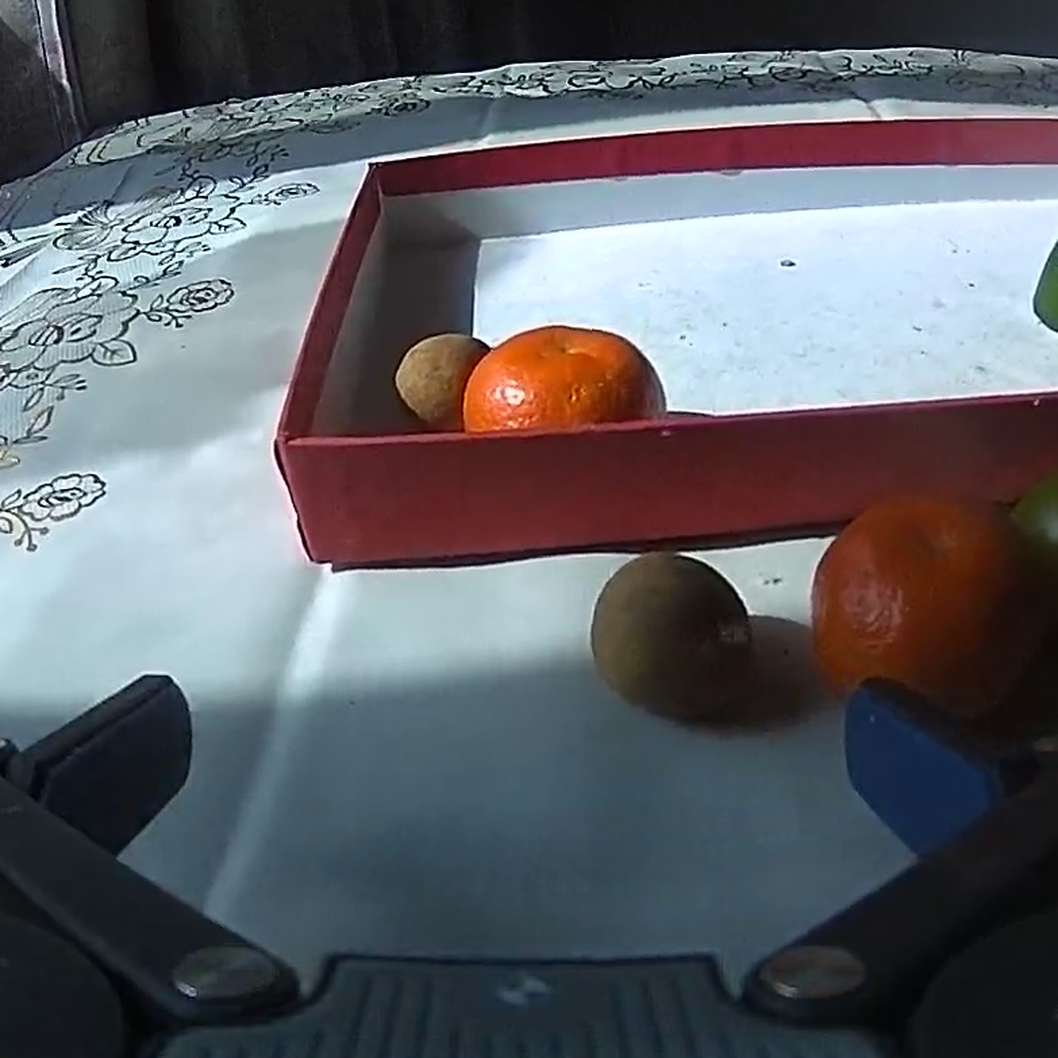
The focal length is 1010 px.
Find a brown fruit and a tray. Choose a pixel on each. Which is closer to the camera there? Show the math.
Brown fruit: at (672, 630), depth ≈ 17.3 cm
Tray: at (822, 288), depth ≈ 31.8 cm
Compare the depths: 17.3 < 31.8
Closer: brown fruit
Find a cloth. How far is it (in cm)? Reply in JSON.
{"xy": [19, 495], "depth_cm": 26.5}
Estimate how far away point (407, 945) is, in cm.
14.7
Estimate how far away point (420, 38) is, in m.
0.951
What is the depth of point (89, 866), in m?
0.074
